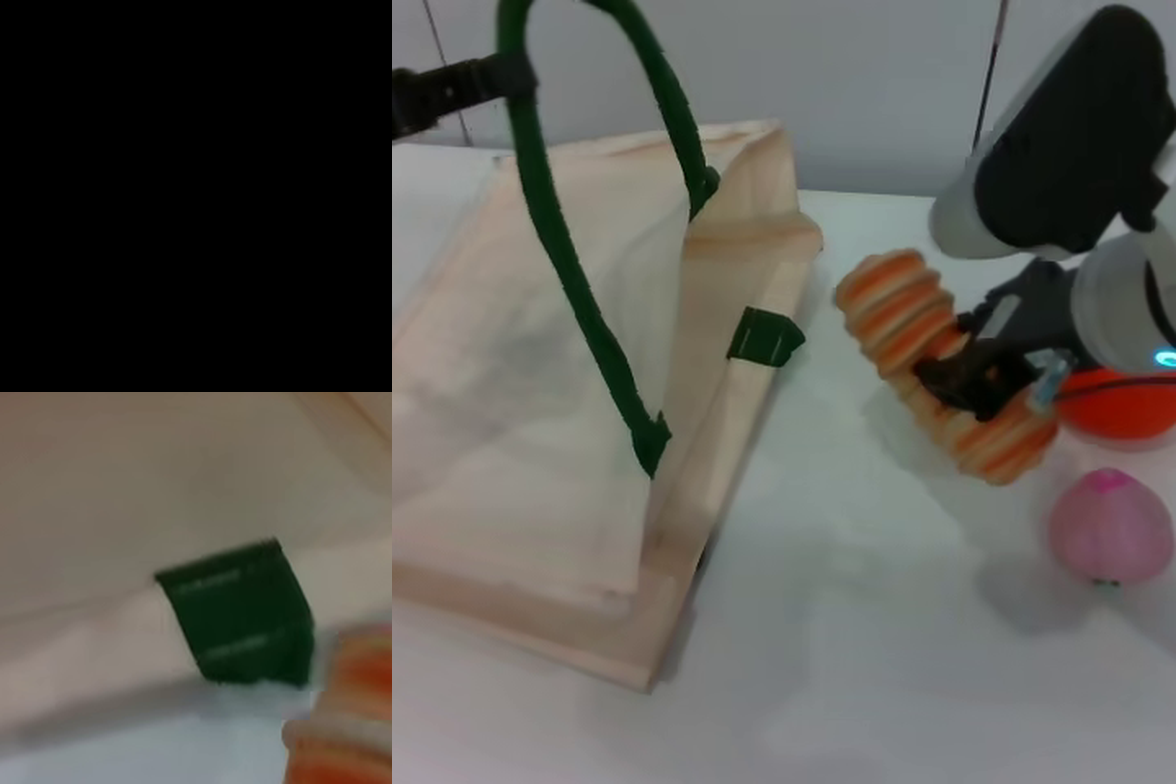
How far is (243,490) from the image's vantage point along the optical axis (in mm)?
340

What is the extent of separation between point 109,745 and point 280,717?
5.1 cm

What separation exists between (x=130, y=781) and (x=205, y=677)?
0.035m

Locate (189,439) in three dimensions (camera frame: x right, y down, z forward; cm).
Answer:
(-0.2, -4.8, 34.8)

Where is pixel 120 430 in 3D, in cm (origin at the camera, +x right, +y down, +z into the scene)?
(-2.4, -5.1, 34.5)

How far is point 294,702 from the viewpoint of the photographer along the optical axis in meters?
0.321

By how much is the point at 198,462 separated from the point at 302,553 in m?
0.045

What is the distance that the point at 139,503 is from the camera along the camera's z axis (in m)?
0.331

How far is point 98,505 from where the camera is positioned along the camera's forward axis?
32.8cm

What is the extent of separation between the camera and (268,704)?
1.045 feet

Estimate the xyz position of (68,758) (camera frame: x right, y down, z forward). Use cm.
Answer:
(-3.5, 4.6, 29.7)

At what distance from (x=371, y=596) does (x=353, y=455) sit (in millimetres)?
54

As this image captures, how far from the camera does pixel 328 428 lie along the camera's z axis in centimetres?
36.2

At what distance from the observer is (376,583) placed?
0.334m

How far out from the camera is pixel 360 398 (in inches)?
14.35

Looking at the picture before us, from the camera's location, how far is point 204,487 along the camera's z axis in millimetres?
338

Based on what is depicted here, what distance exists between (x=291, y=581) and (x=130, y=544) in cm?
4.9

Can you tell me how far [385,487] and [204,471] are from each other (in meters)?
0.061
